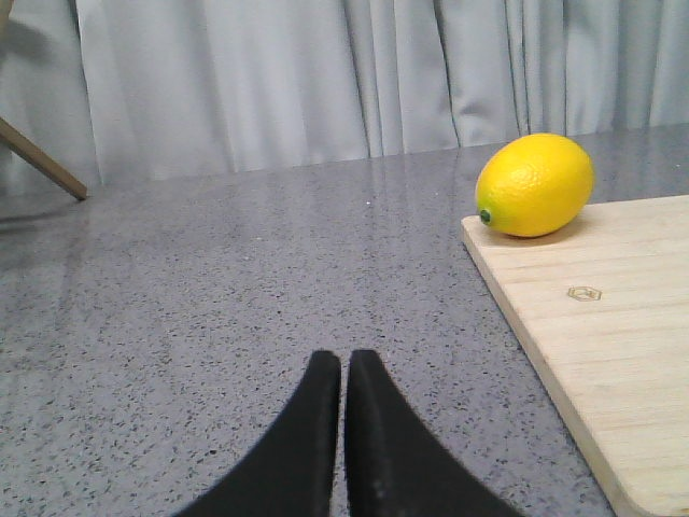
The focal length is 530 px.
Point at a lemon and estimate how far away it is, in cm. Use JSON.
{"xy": [535, 185], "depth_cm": 33.8}
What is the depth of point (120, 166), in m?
0.73
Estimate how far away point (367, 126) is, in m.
0.73
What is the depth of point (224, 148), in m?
0.74
